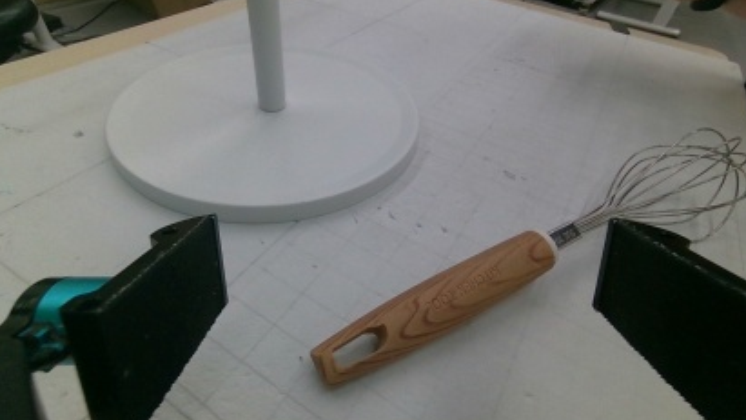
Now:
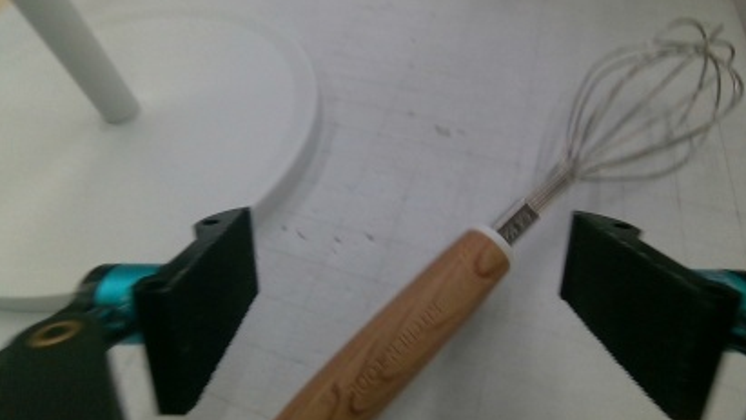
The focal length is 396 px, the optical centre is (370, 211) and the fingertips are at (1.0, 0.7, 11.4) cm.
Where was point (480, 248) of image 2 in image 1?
[534, 241]
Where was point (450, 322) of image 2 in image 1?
[506, 284]
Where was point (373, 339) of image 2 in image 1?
[447, 278]
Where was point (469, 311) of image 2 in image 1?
[520, 283]
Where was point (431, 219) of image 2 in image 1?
[493, 228]
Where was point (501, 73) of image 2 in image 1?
[561, 145]
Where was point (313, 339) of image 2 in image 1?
[392, 281]
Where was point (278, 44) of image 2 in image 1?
[393, 89]
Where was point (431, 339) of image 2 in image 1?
[491, 289]
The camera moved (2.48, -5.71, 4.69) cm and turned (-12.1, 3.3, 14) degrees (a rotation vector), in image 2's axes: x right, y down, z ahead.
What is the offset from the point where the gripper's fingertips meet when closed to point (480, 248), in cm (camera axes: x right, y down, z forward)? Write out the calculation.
Same point in image 1: (534, 241)
Lens distortion: small
Without the rotation = (534, 241) rotated by (12.1, -3.3, -14) degrees = (503, 120)
Parallax in y = 120 - 248 = -128 px
Pixels from centre = 120 - 211 = -91 px
Depth = (focal length * move down - pixels from centre * move ahead) / parallax = (396 * (-5.71) - (-91) * 4.69) / (-128) = (-2261.16 - (-426.79)) / (-128) = -1834.37 / (-128) = 14.3 cm
Right of the camera = (x - centre x) * depth / focal length = (480 - 370) * 14.3 / 396 = 4.0 cm
Down from the camera = (y - centre y) * depth / focal length = (248 - 211) * 14.3 / 396 = 1.3 cm
Offset = (right, down, depth) - fingertips = (4.0, 1.3, 14.3) - (1.0, 0.7, 11.4) = (3.0, 0.6, 2.9) cm
Between the fingers? no
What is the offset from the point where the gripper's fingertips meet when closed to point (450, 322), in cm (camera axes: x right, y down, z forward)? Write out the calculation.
Same point in image 1: (506, 284)
Lens distortion: small
Without the rotation = (506, 284) rotated by (12.1, -3.3, -14) degrees = (483, 169)
Parallax in y = 169 - 322 = -153 px
Pixels from centre = 169 - 211 = -42 px
Depth = (focal length * move down - pixels from centre * move ahead) / parallax = (396 * (-5.71) - (-42) * 4.69) / (-153) = (-2261.16 - (-196.98)) / (-153) = -2064.18 / (-153) = 13.5 cm
Right of the camera = (x - centre x) * depth / focal length = (450 - 370) * 13.5 / 396 = 2.7 cm
Down from the camera = (y - centre y) * depth / focal length = (322 - 211) * 13.5 / 396 = 3.8 cm
Offset = (right, down, depth) - fingertips = (2.7, 3.8, 13.5) - (1.0, 0.7, 11.4) = (1.7, 3.1, 2.1) cm
Between the fingers? no
